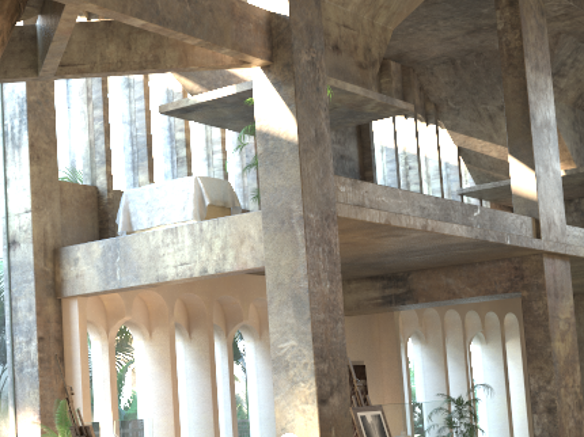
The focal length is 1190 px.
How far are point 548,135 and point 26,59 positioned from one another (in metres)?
10.1

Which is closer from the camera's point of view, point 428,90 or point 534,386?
point 534,386

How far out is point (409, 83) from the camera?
87.0 ft

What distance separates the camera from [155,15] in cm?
1272

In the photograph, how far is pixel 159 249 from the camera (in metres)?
15.8

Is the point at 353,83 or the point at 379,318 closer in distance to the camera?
the point at 353,83

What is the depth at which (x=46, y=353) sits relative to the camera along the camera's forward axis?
1649 centimetres

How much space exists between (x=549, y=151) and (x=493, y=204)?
8.75m

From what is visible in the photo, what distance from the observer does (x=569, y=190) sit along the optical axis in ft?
92.7

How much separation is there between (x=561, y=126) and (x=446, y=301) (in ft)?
23.5

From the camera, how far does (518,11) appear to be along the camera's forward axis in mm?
20753

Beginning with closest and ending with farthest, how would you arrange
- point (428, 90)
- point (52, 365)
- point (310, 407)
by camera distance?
1. point (310, 407)
2. point (52, 365)
3. point (428, 90)

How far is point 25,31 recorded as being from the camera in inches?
563

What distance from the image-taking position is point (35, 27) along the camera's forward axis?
14328 mm

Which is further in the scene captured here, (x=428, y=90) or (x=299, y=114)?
(x=428, y=90)

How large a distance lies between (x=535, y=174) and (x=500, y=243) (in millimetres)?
2358

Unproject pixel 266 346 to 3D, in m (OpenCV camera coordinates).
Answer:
(-0.44, 2.24, 20.72)

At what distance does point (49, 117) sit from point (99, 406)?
126 ft

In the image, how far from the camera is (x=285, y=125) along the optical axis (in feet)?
46.8

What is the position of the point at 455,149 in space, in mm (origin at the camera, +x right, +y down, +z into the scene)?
(3747, -1565, 27894)

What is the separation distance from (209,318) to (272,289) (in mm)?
5120

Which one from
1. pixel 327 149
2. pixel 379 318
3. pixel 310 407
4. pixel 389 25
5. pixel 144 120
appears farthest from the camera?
pixel 379 318

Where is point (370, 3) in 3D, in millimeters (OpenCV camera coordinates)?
(1253, -3489, 19701)
